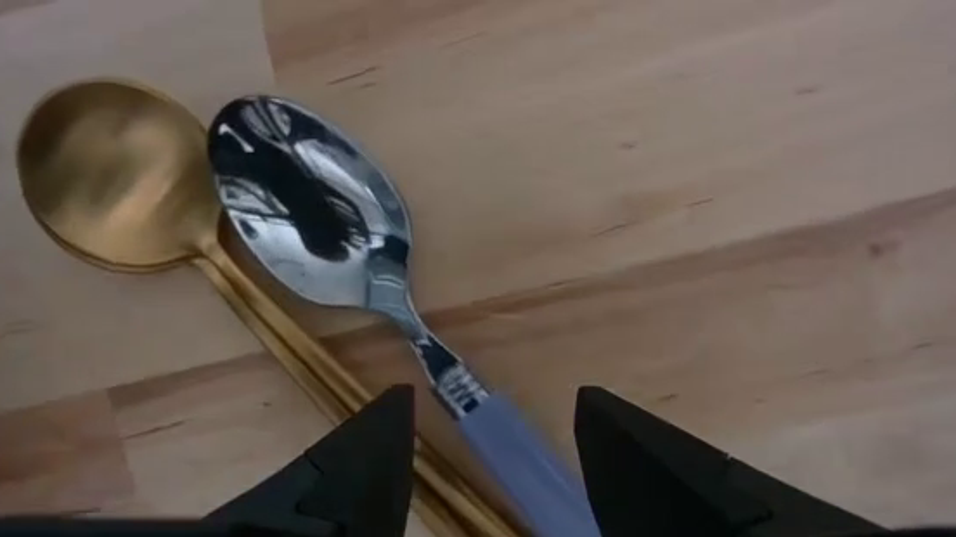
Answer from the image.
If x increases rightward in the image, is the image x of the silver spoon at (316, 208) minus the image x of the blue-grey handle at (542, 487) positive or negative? negative
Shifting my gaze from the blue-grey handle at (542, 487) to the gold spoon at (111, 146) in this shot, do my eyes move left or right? left
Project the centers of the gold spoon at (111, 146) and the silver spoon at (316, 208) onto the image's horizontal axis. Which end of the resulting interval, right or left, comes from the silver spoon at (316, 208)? right
